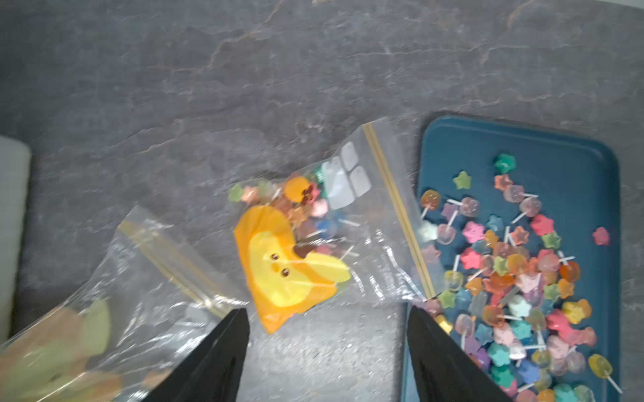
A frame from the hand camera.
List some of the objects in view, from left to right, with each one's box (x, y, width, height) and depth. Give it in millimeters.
- clear ziplock bag: [0, 207, 247, 195], 262 mm
- clear ziplock bag: [228, 118, 216, 215], 237 mm
- blue tray: [402, 116, 218, 286], 305 mm
- small lollipop: [420, 190, 21, 29], 286 mm
- small lollipop: [436, 211, 22, 34], 282 mm
- star-shaped candy: [437, 290, 19, 20], 277 mm
- star-shaped candy: [441, 203, 18, 17], 288 mm
- small lollipop: [447, 197, 33, 20], 286 mm
- star-shaped candy: [453, 171, 18, 19], 293 mm
- star-shaped candy: [460, 248, 21, 22], 276 mm
- star-shaped candy: [462, 221, 22, 23], 277 mm
- star-shaped candy: [493, 256, 17, 21], 276 mm
- star-shaped candy: [494, 174, 20, 17], 295 mm
- star-shaped candy: [494, 153, 23, 21], 291 mm
- star-shaped candy: [511, 226, 18, 19], 290 mm
- small lollipop: [511, 197, 31, 27], 295 mm
- star-shaped candy: [530, 214, 24, 22], 290 mm
- star-shaped candy: [541, 231, 21, 18], 293 mm

